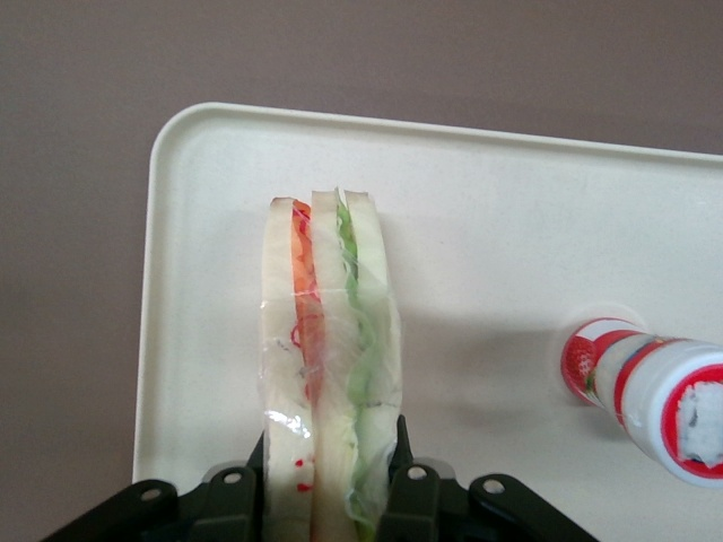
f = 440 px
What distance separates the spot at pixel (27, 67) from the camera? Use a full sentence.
The spot at pixel (27, 67) lies at roughly 234 millimetres from the camera.
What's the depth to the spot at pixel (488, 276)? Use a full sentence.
Seen from the camera, the spot at pixel (488, 276) lies at a depth of 246 millimetres.
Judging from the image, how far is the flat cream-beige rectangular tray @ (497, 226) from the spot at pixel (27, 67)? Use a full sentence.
Between the flat cream-beige rectangular tray @ (497, 226) and the spot at pixel (27, 67), the distance is 268 millimetres.
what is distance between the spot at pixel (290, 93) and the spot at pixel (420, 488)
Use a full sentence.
The distance separating the spot at pixel (290, 93) and the spot at pixel (420, 488) is roughly 207 millimetres.
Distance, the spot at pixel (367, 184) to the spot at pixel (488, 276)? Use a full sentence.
Between the spot at pixel (367, 184) and the spot at pixel (488, 276), the distance is 85 millimetres.
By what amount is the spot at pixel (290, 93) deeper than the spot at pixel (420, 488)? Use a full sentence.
How much farther the spot at pixel (290, 93) is than the spot at pixel (420, 488) from the camera: 129 millimetres.
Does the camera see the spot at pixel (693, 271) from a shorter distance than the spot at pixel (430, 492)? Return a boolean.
false
